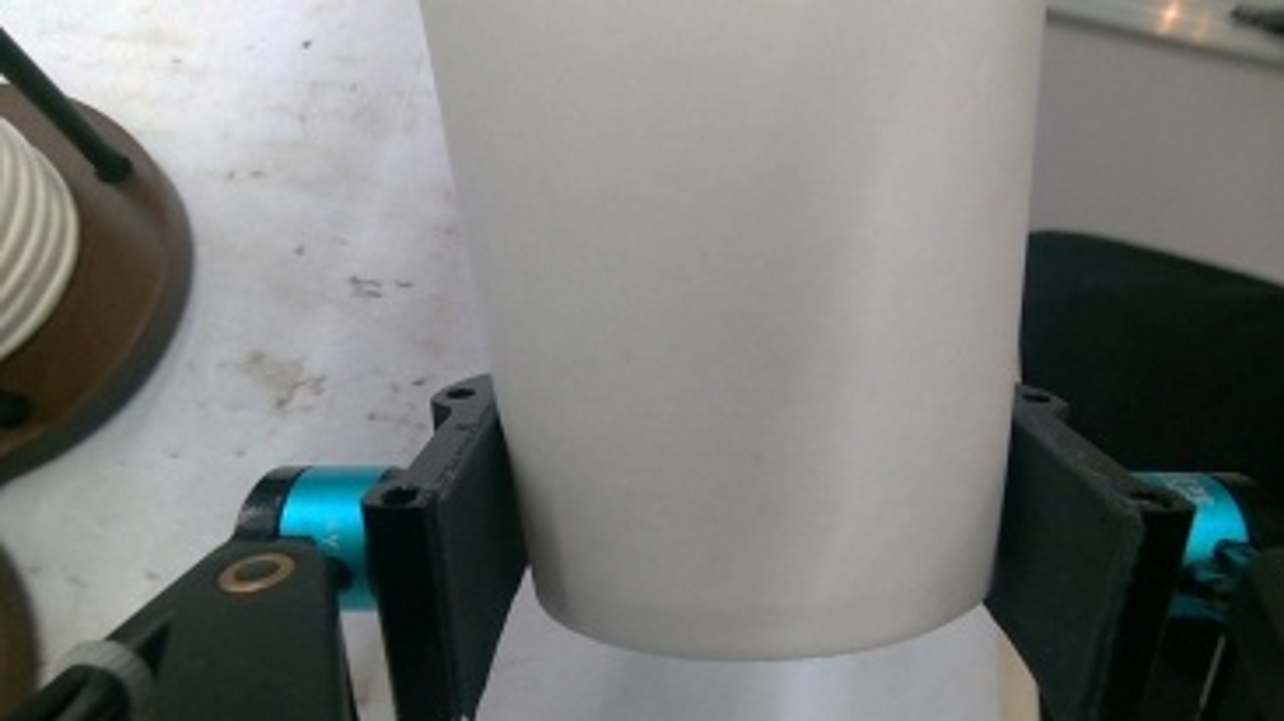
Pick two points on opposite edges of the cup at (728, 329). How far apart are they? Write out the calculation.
Real size ~ 4.9 cm
Edge pixels: (488, 329), (1016, 329)
Size in the image = 1016 - 488 = 528 px
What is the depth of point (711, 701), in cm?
16.7
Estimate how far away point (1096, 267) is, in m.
0.365
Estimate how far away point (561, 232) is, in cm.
6.1
